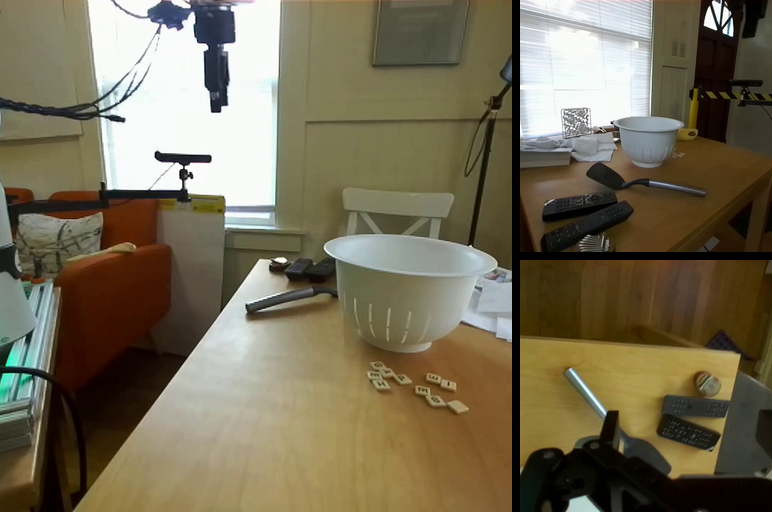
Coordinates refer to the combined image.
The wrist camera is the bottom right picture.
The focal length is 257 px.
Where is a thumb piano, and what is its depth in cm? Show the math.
Pixel: (707, 383)
Edges: (696, 373), (716, 394)
Size in pixels = sqrt((716 - 696)^2 + (394 - 373)^2) = 29 px
Actual size ≈ 6.5 cm
Distance = focal length * actual size / size in pixels = 257 * 6.5 / 29 = 57.6 cm
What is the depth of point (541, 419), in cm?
53.5
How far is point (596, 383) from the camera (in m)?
0.53
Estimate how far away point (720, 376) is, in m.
0.57
